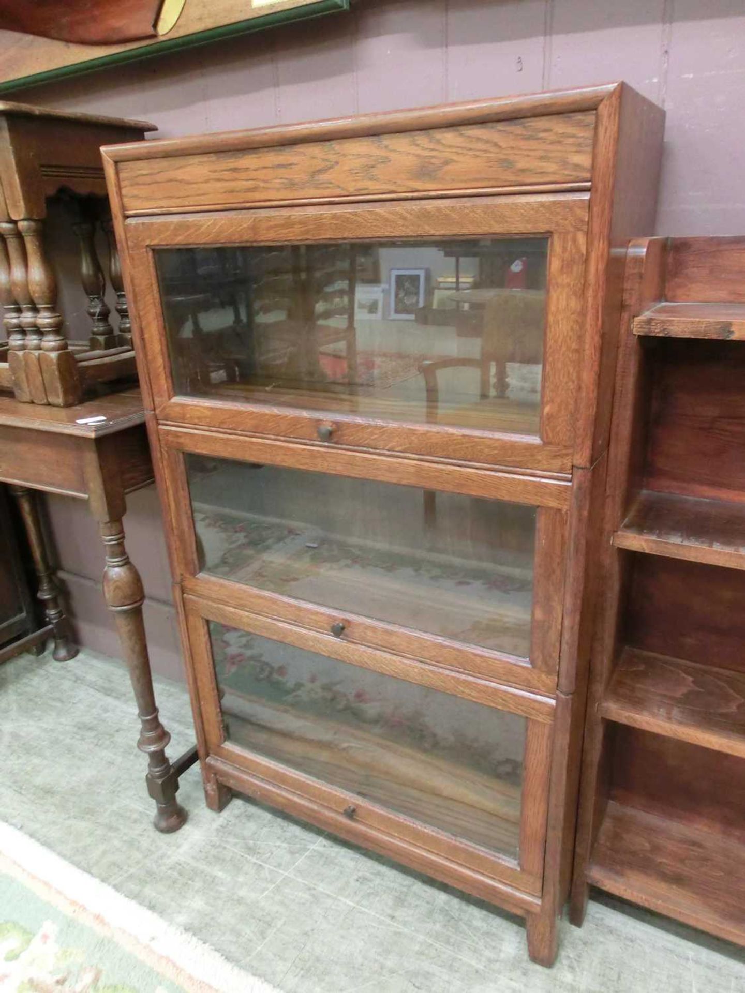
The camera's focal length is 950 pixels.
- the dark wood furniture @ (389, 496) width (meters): 0.84
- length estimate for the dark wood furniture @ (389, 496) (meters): 1.42
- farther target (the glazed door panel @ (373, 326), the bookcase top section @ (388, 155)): glazed door panel
